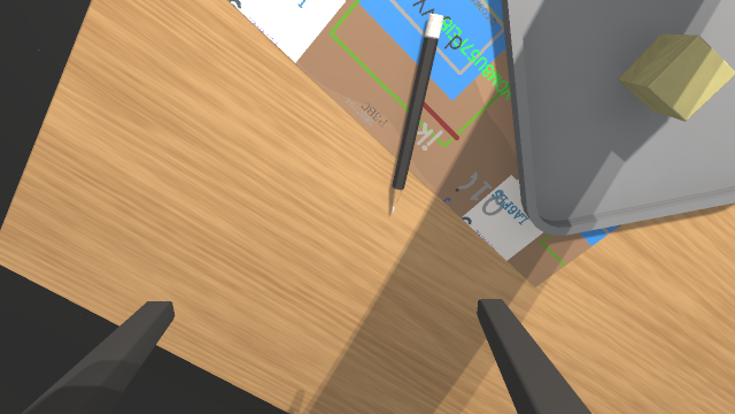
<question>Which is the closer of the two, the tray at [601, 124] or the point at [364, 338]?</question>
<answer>tray at [601, 124]</answer>
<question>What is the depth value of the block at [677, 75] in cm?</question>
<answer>24.2</answer>
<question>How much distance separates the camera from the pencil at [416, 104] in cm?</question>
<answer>28.2</answer>
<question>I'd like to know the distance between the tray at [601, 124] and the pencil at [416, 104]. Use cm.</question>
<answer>13.4</answer>
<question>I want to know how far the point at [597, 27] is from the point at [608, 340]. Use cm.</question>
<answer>27.6</answer>
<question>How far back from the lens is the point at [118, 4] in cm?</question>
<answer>27.0</answer>
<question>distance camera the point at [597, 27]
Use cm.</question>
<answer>26.4</answer>
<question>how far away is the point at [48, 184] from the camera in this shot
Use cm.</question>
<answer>32.6</answer>
